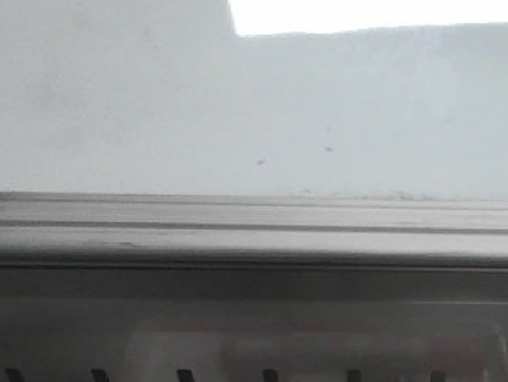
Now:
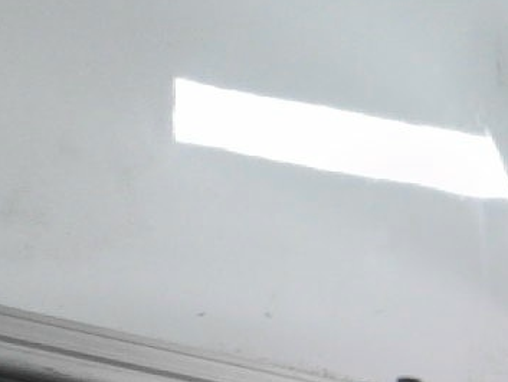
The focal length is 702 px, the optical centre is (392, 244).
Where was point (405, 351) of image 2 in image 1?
[480, 155]
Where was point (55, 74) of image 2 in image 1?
out of view
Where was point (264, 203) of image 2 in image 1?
[297, 31]
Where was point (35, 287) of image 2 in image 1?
[93, 169]
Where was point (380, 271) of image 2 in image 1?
[438, 76]
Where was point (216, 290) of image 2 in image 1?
[270, 134]
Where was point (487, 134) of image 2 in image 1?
out of view
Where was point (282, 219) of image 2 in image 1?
[321, 44]
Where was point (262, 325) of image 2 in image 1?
[325, 160]
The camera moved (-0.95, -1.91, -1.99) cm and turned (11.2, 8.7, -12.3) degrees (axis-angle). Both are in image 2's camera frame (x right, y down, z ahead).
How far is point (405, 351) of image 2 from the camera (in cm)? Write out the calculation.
Match in image 1: (480, 155)
Lens distortion: small
Corrected for the turn = (480, 155) rotated by (-11.2, -8.7, 12.3) degrees = (375, 301)
Parallax in y = 301 - 351 = -50 px
Pixels from centre = 301 - 244 = 57 px
Depth = (focal length * move down - pixels from centre * move ahead) / parallax = (702 * (-1.91) - 57 * (-1.99)) / (-50) = (-1340.82 - (-113.43)) / (-50) = -1227.39 / (-50) = 24.5 cm
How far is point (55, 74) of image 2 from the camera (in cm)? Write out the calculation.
Match in image 1: out of view, so can't triangulate
Estimated depth ≈ 26.5 cm
